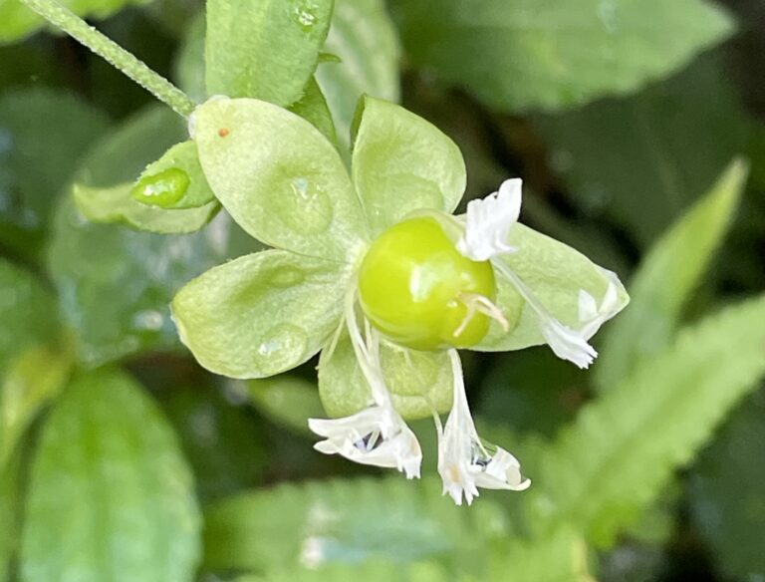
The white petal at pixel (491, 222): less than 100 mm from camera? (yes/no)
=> Yes.
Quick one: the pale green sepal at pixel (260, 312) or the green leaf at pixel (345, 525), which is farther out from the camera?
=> green leaf
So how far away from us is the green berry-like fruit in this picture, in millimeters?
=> 84
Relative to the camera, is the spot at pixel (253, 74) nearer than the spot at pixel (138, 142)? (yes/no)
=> Yes.
